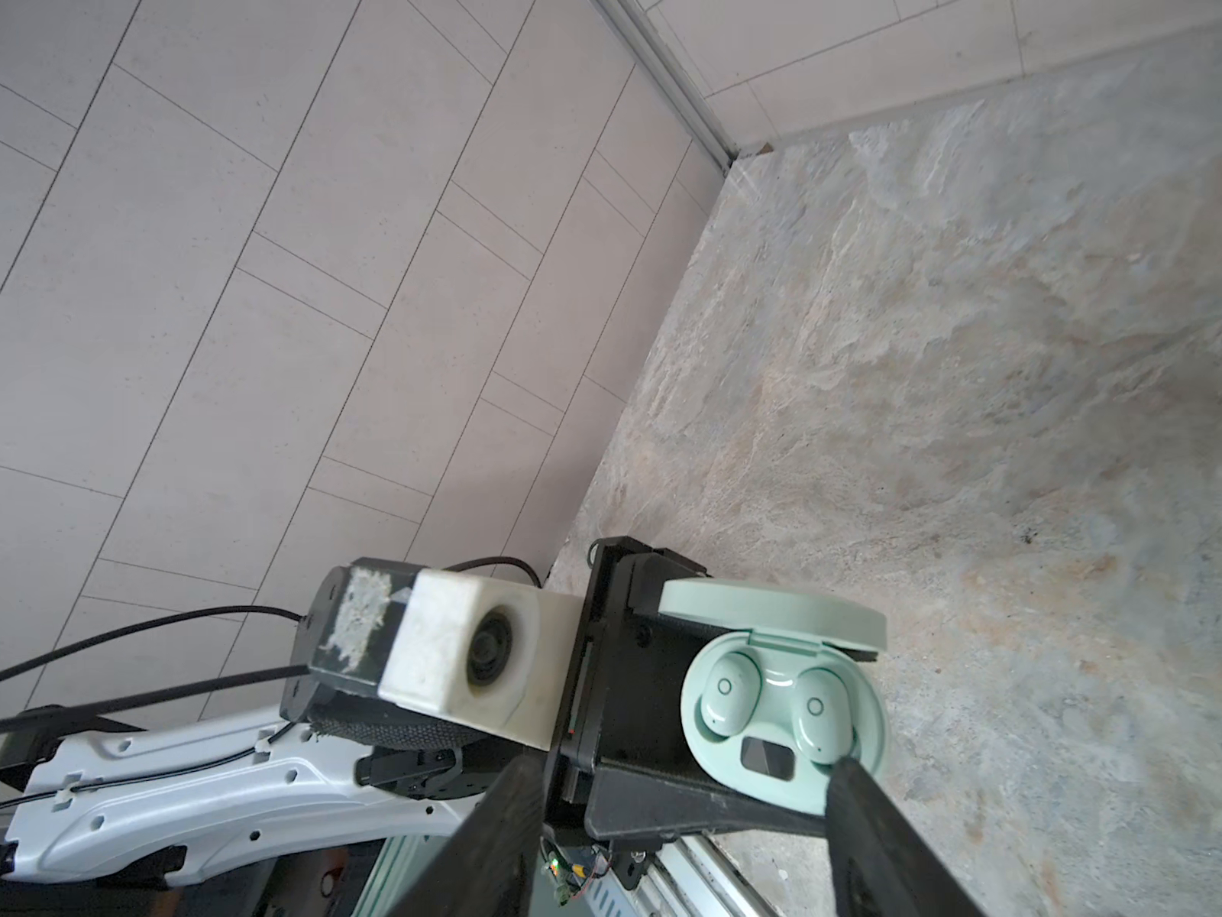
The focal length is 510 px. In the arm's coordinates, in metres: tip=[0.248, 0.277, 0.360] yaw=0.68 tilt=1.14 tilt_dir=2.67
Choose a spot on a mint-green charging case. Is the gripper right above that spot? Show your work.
Mint-green charging case: at (785, 708)
Spot straight below the gripper: (805, 792)
Offset right in the image ≈ -0.003 m
Offset up in the image ≈ 0.019 m
Image right, in the arm's axes = (cos(yaw), sin(yaw)) = (cos(0.68), sin(0.68)) = (0.778, 0.629)
Image up, in the arm's axes = (-sin(yaw), cos(yaw)) = (-0.629, 0.778)
Move = offset right × image right + offset up × image up = -0.003 × (0.778, 0.629) + 0.019 × (-0.629, 0.778) = (-0.014, 0.013) m
New position = tip + move = (0.248, 0.277) + (-0.014, 0.013) = (0.234, 0.290) m
Distance to move = √((-0.014)² + 0.013²) = 0.019 m
Lined up (within 0.02 m)? 0.019 < 0.02, so yes
